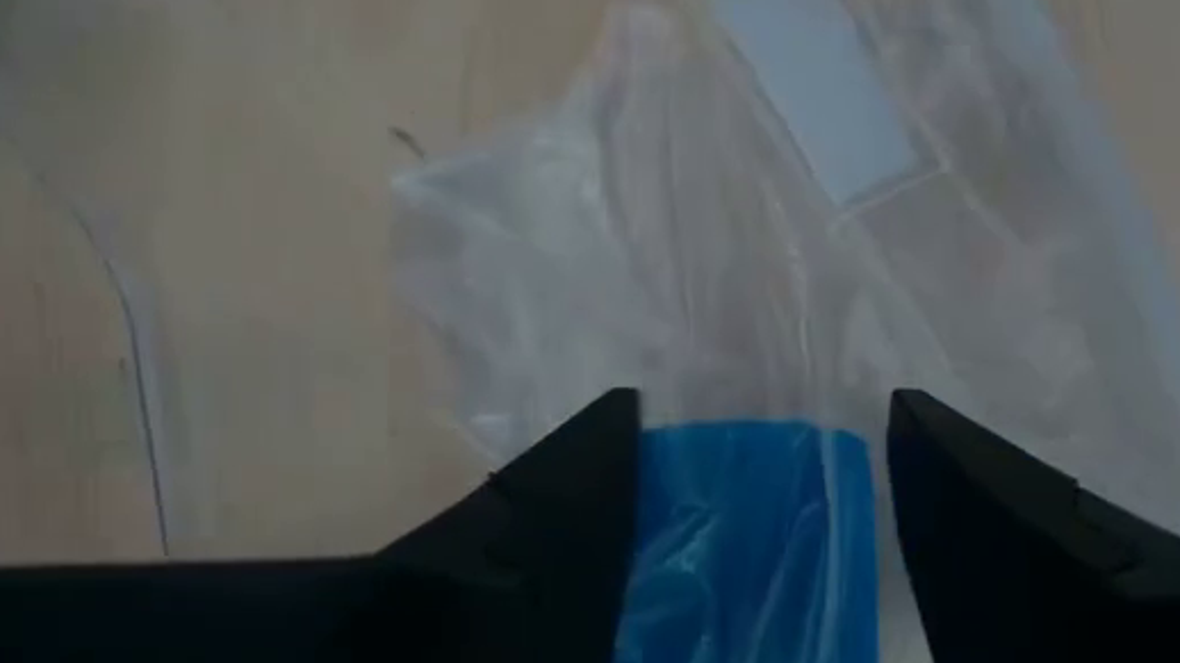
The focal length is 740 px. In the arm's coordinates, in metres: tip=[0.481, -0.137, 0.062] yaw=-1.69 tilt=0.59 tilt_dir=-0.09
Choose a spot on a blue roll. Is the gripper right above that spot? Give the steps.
Blue roll: at (748, 545)
Where the gripper would land: (740, 435)
Offset right in the image ≈ 0.002 m
Offset up in the image ≈ -0.022 m
Image right, in the arm's axes = (cos(yaw), sin(yaw)) = (cos(-1.69), sin(-1.69)) = (-0.119, -0.993)
Image up, in the arm's axes = (-sin(yaw), cos(yaw)) = (0.993, -0.119)
Move = offset right × image right + offset up × image up = 0.002 × (-0.119, -0.993) + (-0.022) × (0.993, -0.119) = (-0.022, 0.001) m
Target = tip + move = (0.481, -0.137) + (-0.022, 0.001) = (0.459, -0.136) m
Distance to move = √((-0.022)² + 0.001²) = 0.022 m
Lined up (within 0.02 m)? 0.022 ≥ 0.02, so no
